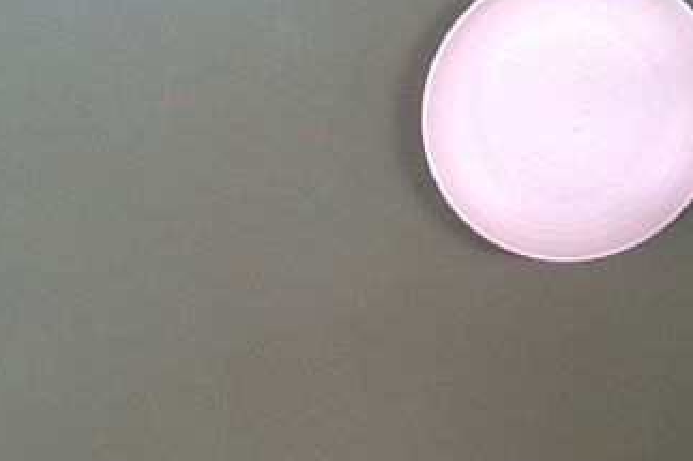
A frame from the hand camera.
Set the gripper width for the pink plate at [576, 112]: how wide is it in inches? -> 7.8 inches or so.
